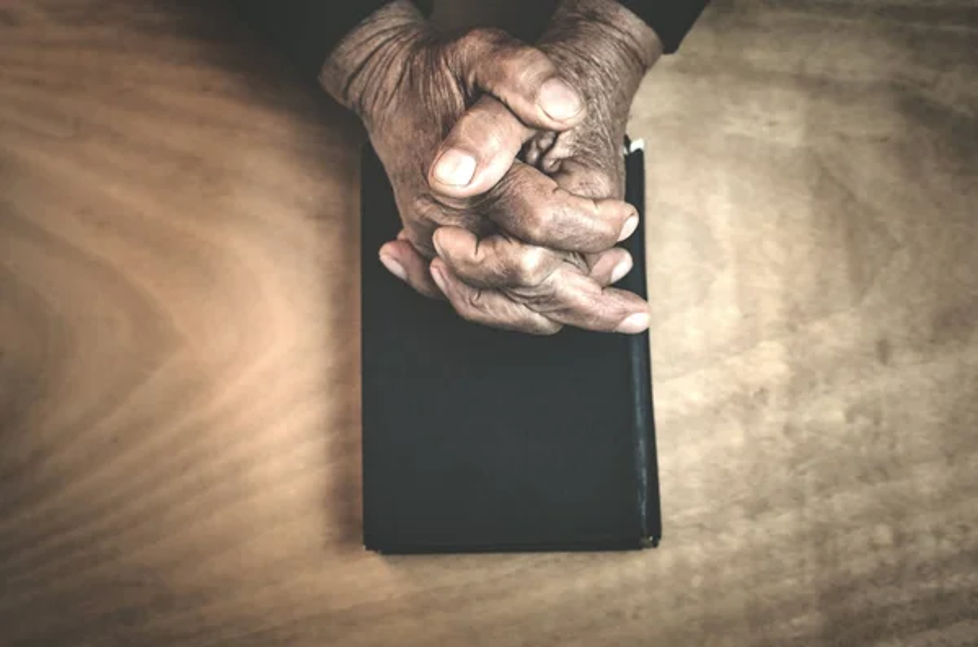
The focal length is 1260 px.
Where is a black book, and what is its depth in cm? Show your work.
Position in the image: (499, 418)
Edges: (362, 290), (652, 545)
Size in the image = sqrt((652 - 362)**2 + (545 - 290)**2) = 386 px
Real size ~ 18.5 cm
Distance from the camera = focal length * real size / size in the image = 1260 * 18.5 / 386 = 60.4 cm
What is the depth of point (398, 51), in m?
0.592
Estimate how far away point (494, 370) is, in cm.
60.8
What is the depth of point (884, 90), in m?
0.641
